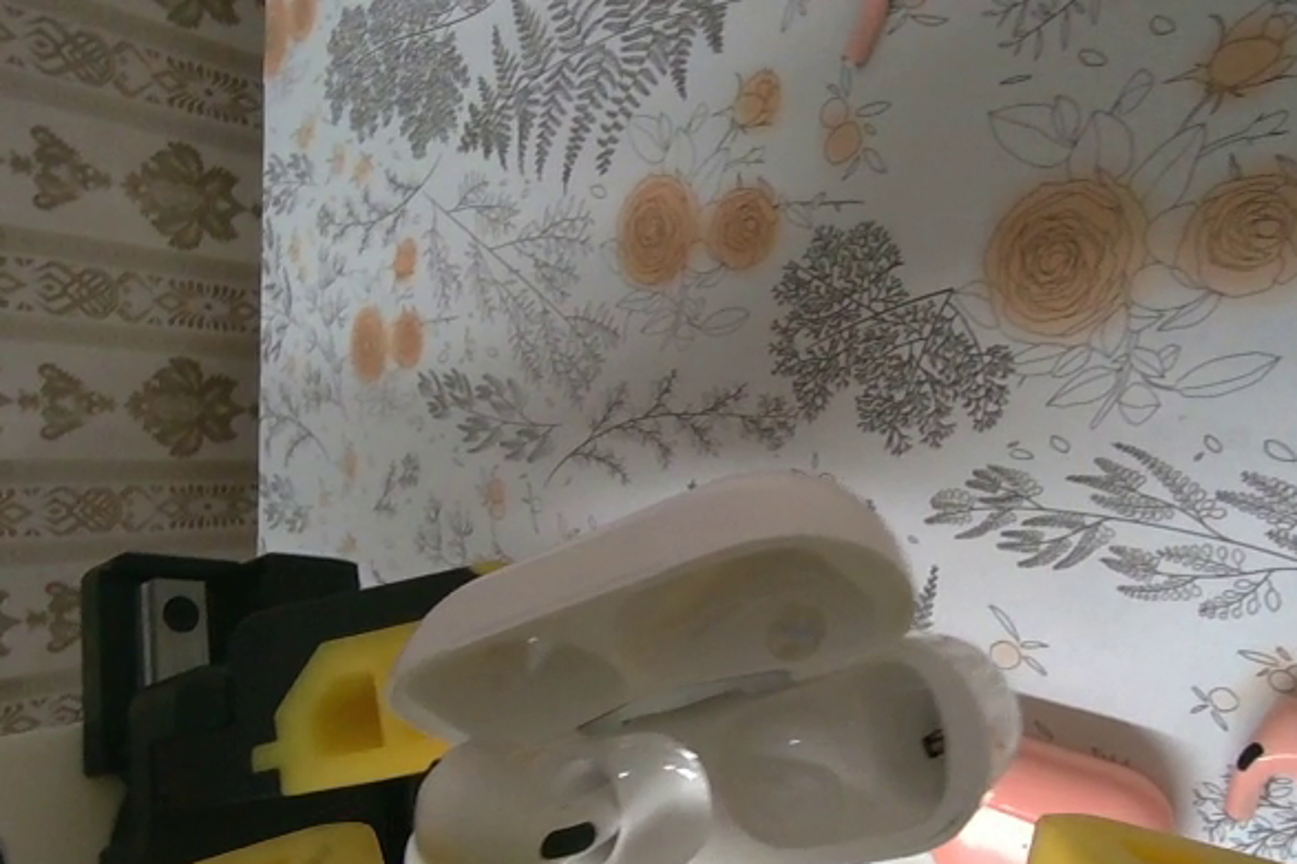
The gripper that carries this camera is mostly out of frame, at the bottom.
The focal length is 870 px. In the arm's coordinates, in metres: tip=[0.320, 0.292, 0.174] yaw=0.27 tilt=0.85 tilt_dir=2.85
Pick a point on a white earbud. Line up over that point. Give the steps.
White earbud: at (562, 814)
Where the gripper would land: (706, 858)
Gap right in the picture ~ -0.013 m
Gap up in the picture ~ 0.004 m
Picture right, in the arm's axes = (cos(yaw), sin(yaw)) = (cos(0.27), sin(0.27)) = (0.964, 0.267)
Picture up, in the arm's axes = (-sin(yaw), cos(yaw)) = (-0.267, 0.964)
Move = gap right * picture right + gap up * picture up = -0.013 * (0.964, 0.267) + 0.004 * (-0.267, 0.964) = (-0.014, 0.000) m
Goal = tip + move = (0.320, 0.292) + (-0.014, 0.000) = (0.306, 0.292) m
Length of the move = sqrt((-0.014)**2 + 0.000**2) = 0.014 m
Lined up already (within 0.02 m)? 0.014 < 0.02, so yes
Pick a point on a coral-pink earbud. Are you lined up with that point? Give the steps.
Coral-pink earbud: at (1287, 765)
Where the gripper would land: (706, 858)
Gap right in the picture ~ 0.030 m
Gap up in the picture ~ -0.018 m, after correcting for the viewing angle (in raw pixels, the point is above the landing spot)
Picture right, in the arm's axes = (cos(yaw), sin(yaw)) = (cos(0.27), sin(0.27)) = (0.964, 0.267)
Picture up, in the arm's axes = (-sin(yaw), cos(yaw)) = (-0.267, 0.964)
Move = gap right * picture right + gap up * picture up = 0.030 * (0.964, 0.267) + (-0.018) * (-0.267, 0.964) = (0.034, -0.009) m
Goal = tip + move = (0.320, 0.292) + (0.034, -0.009) = (0.354, 0.283) m
Length of the move = sqrt(0.034**2 + (-0.009)**2) = 0.035 m
Lined up (within 0.02 m)? 0.035 >= 0.02, so no
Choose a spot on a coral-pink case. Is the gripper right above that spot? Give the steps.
Coral-pink case: at (1057, 776)
Where the gripper would land: (706, 858)
Gap right in the picture ~ -0.016 m, after correcting for the viewing angle (in raw pixels, the point is right of the landing spot)
Gap up in the picture ~ -0.029 m, after correcting for the viewing angle (in raw pixels, the point is above the landing spot)
Picture right, in the arm's axes = (cos(yaw), sin(yaw)) = (cos(0.27), sin(0.27)) = (0.964, 0.267)
Picture up, in the arm's axes = (-sin(yaw), cos(yaw)) = (-0.267, 0.964)
Move = gap right * picture right + gap up * picture up = -0.016 * (0.964, 0.267) + (-0.029) * (-0.267, 0.964) = (-0.008, -0.032) m
Goal = tip + move = (0.320, 0.292) + (-0.008, -0.032) = (0.312, 0.260) m
Length of the move = sqrt((-0.008)**2 + (-0.032)**2) = 0.033 m
Lined up (within 0.02 m)? 0.033 >= 0.02, so no
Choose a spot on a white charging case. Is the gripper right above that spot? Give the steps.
White charging case: at (734, 664)
Where the gripper would land: (706, 858)
Gap right in the picture ~ 0.007 m
Gap up in the picture ~ 0.022 m
Picture right, in the arm's axes = (cos(yaw), sin(yaw)) = (cos(0.27), sin(0.27)) = (0.964, 0.267)
Picture up, in the arm's axes = (-sin(yaw), cos(yaw)) = (-0.267, 0.964)
Move = gap right * picture right + gap up * picture up = 0.007 * (0.964, 0.267) + 0.022 * (-0.267, 0.964) = (0.001, 0.023) m
Goal = tip + move = (0.320, 0.292) + (0.001, 0.023) = (0.321, 0.315) m
Length of the move = sqrt(0.001**2 + 0.023**2) = 0.023 m
Lined up (within 0.02 m)? 0.023 >= 0.02, so no
